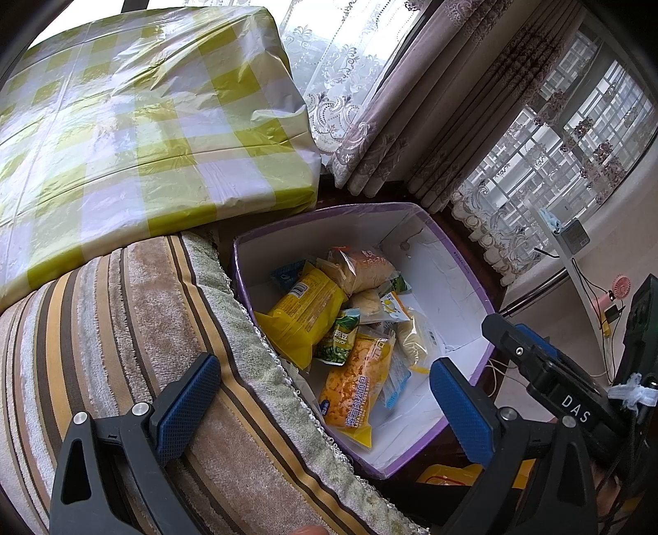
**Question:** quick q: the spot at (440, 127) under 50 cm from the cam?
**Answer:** no

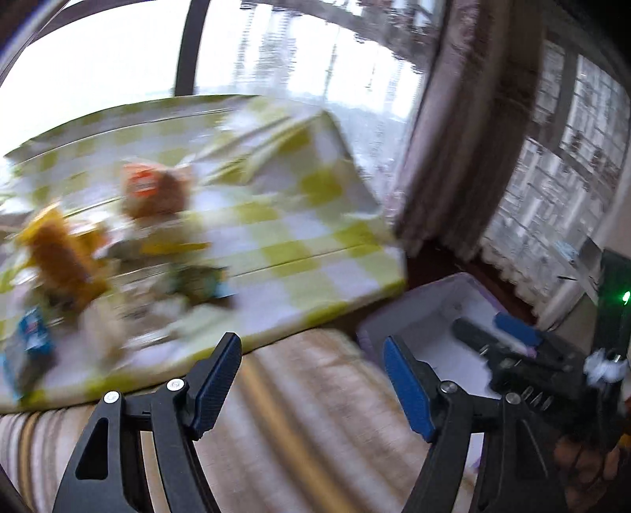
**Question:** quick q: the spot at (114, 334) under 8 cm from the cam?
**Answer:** no

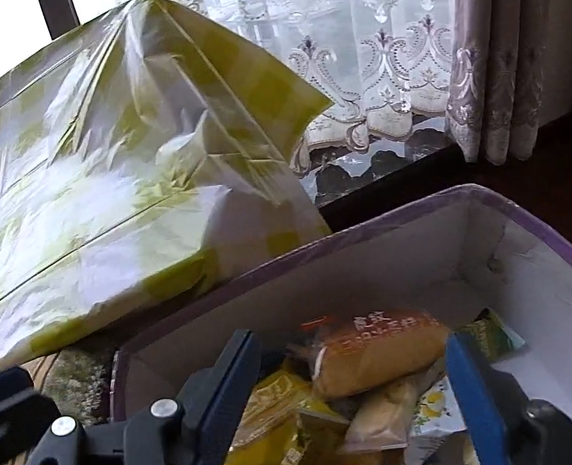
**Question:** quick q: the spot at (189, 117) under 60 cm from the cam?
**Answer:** yes

